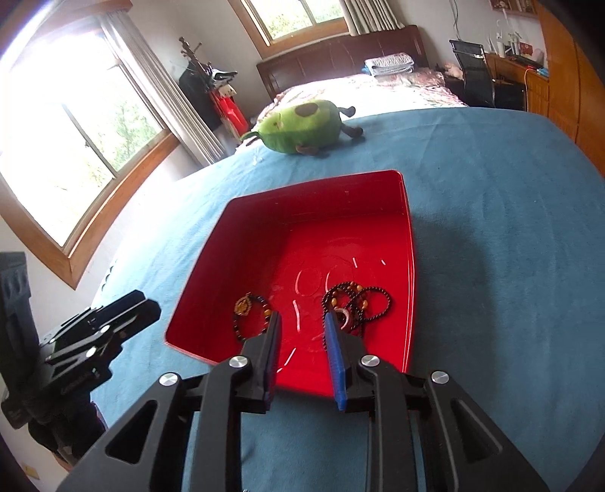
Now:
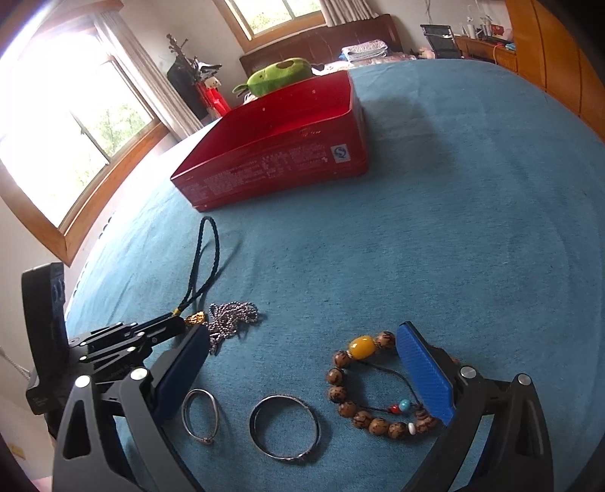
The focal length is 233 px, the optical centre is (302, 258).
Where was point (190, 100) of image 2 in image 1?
[203, 109]
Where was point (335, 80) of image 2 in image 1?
[376, 181]
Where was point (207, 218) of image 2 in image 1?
hidden
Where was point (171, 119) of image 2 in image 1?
[182, 130]
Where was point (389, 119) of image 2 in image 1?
[446, 278]
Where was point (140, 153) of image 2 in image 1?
[148, 167]
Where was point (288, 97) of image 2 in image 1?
[311, 195]
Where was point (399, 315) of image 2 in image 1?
out of view
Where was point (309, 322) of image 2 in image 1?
out of view
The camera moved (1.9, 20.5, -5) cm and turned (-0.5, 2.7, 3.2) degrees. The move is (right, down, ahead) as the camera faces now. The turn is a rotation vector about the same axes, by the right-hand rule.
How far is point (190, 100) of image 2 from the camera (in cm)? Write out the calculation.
Same point in image 1: (203, 109)
Lens distortion: too large to triangulate
Depth by eye ~ 174.3 cm
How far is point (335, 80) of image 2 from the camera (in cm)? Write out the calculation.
Same point in image 1: (376, 181)
Lens distortion: too large to triangulate
Depth by eye ~ 30.6 cm
